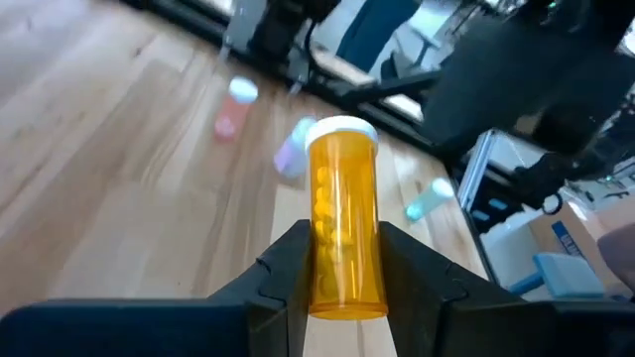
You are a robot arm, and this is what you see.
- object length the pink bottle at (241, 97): 3 in
